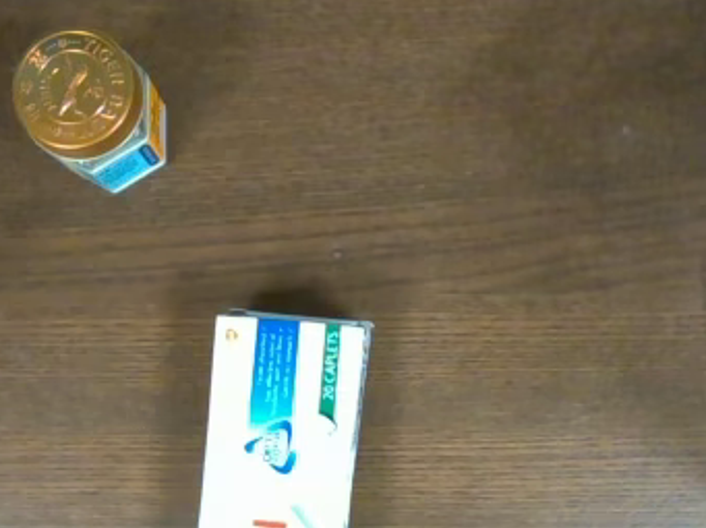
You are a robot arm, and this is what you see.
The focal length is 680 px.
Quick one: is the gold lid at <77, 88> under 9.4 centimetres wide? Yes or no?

yes

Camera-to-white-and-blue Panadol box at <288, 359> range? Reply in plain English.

22.3 centimetres from the camera.

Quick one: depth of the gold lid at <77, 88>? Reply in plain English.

20.8 centimetres.

